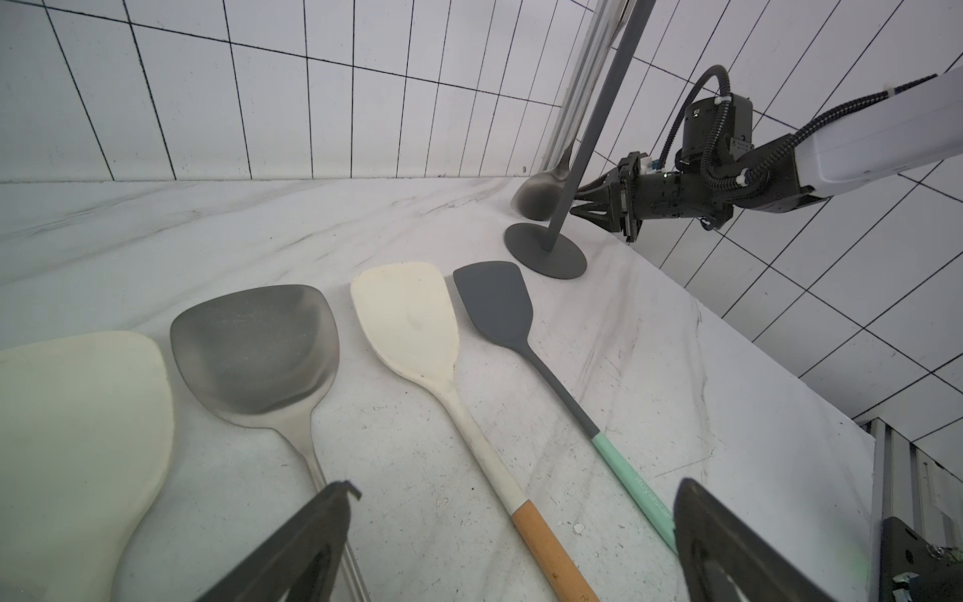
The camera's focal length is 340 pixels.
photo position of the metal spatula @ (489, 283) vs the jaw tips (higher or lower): higher
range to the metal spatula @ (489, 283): 15 in
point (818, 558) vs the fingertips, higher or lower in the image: lower
